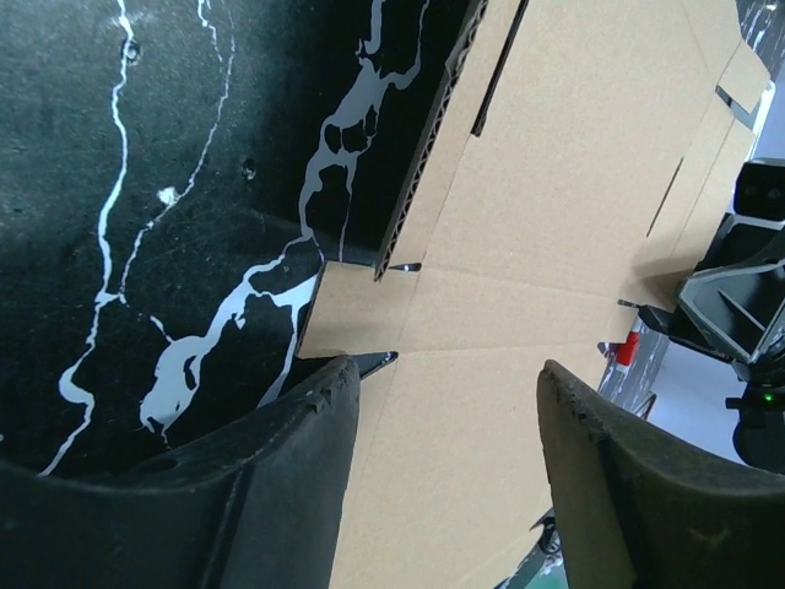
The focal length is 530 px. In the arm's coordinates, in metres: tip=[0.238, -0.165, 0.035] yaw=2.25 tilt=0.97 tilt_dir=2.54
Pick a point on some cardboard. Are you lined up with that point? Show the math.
Cardboard: at (561, 211)
Spot straight below the gripper: (386, 333)
Gap right in the picture ≈ 0.099 m
Gap up in the picture ≈ 0.001 m
Picture right, in the arm's axes = (cos(yaw), sin(yaw)) = (cos(2.25), sin(2.25)) = (-0.628, 0.778)
Picture up, in the arm's axes = (-sin(yaw), cos(yaw)) = (-0.778, -0.628)
Move = gap right · picture right + gap up · picture up = 0.099 · (-0.628, 0.778) + 0.001 · (-0.778, -0.628) = (-0.063, 0.076) m
Goal = tip + move = (0.238, -0.165) + (-0.063, 0.076) = (0.175, -0.089) m
Distance to move = √((-0.063)² + 0.076²) = 0.099 m
Lined up (within 0.02 m)? 0.099 ≥ 0.02, so no
